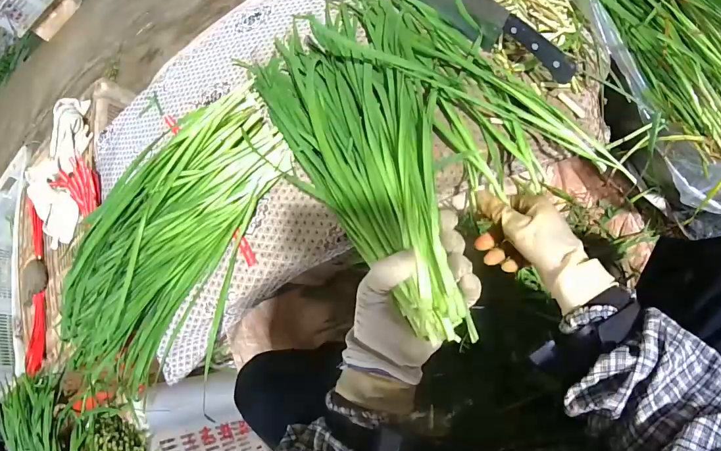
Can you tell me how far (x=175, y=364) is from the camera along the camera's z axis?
50.1 cm

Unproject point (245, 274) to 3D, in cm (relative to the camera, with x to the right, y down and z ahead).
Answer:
(-13.4, 5.3, 45.5)

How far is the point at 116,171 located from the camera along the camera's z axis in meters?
0.601

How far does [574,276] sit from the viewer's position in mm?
303

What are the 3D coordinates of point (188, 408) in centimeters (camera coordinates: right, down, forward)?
(-31.0, 29.7, 60.2)

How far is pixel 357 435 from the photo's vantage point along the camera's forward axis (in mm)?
320

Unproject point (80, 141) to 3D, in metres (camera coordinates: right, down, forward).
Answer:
(-0.560, -0.186, 0.652)

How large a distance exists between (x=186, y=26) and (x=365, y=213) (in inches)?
55.81

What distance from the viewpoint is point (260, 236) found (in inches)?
18.23

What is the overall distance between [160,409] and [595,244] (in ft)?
2.646

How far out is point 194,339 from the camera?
502mm

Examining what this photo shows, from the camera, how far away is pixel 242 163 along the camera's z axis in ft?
1.516

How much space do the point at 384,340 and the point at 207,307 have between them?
0.250m

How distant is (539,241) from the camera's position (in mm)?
328

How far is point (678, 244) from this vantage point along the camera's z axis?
1.398ft

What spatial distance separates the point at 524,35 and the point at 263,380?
459 millimetres
